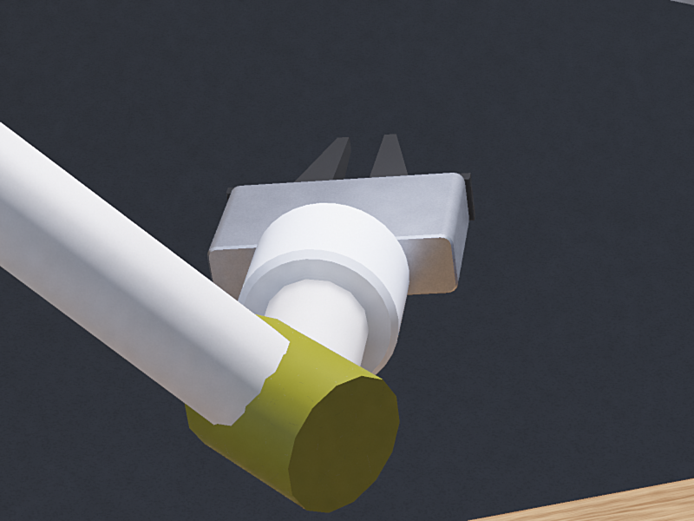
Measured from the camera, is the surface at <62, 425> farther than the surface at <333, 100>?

Nope.

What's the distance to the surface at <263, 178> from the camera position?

3.28 meters.

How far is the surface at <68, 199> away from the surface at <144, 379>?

1.86 meters.

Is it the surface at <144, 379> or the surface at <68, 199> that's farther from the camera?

The surface at <144, 379>.

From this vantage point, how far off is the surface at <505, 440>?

2.63 meters.

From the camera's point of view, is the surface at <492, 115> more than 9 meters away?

Nope.

